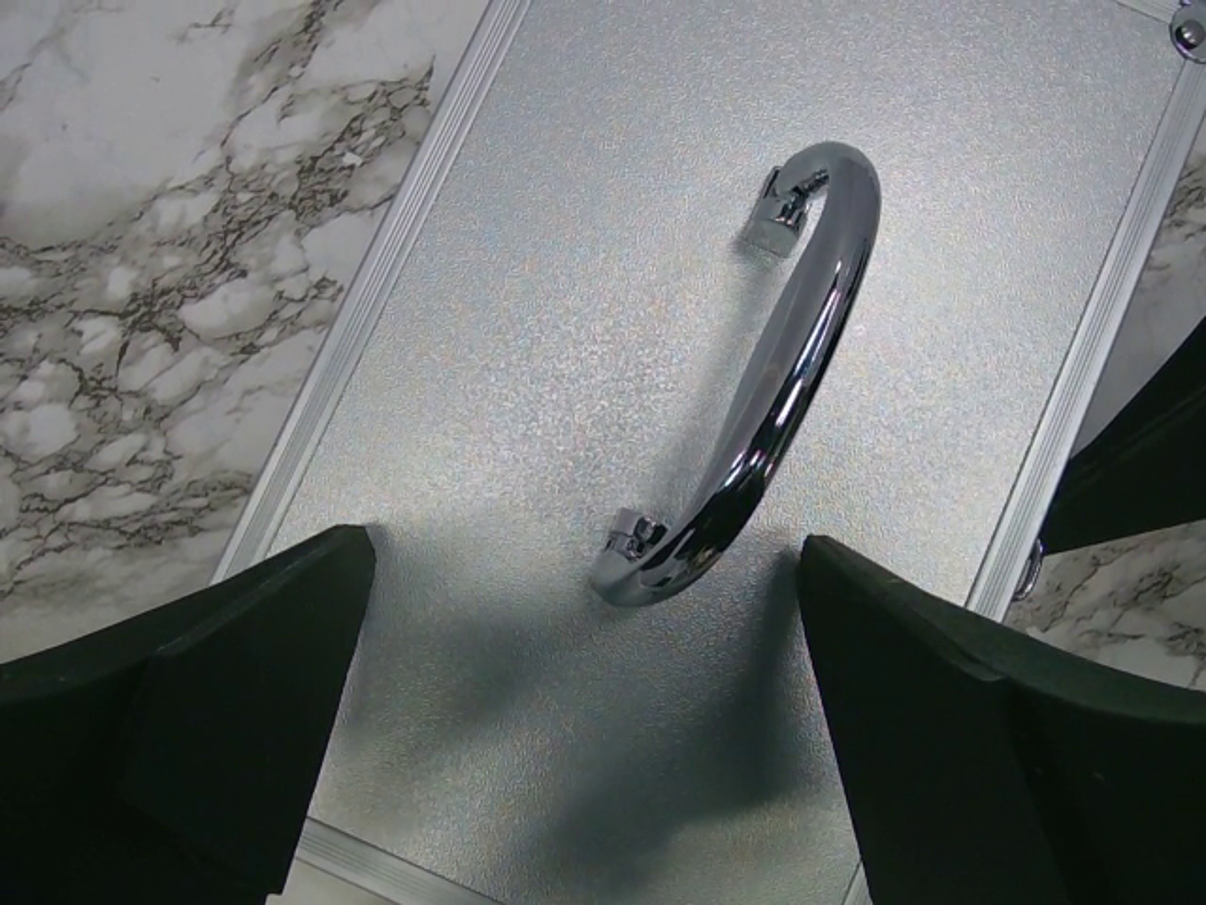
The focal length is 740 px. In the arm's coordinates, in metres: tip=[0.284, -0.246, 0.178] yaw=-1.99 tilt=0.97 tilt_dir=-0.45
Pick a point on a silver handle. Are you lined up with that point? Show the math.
Silver handle: at (651, 560)
Spot straight below the gripper: (576, 553)
Offset right in the image ≈ 0.012 m
Offset up in the image ≈ -0.001 m
Image right, in the arm's axes = (cos(yaw), sin(yaw)) = (cos(-1.99), sin(-1.99)) = (-0.407, -0.913)
Image up, in the arm's axes = (-sin(yaw), cos(yaw)) = (0.913, -0.407)
Move = offset right · image right + offset up · image up = 0.012 · (-0.407, -0.913) + (-0.001) · (0.913, -0.407) = (-0.006, -0.011) m
Target = tip + move = (0.284, -0.246) + (-0.006, -0.011) = (0.278, -0.257) m
Distance to move = √((-0.006)² + (-0.011)²) = 0.013 m
Lined up (within 0.02 m)? 0.013 < 0.02, so yes
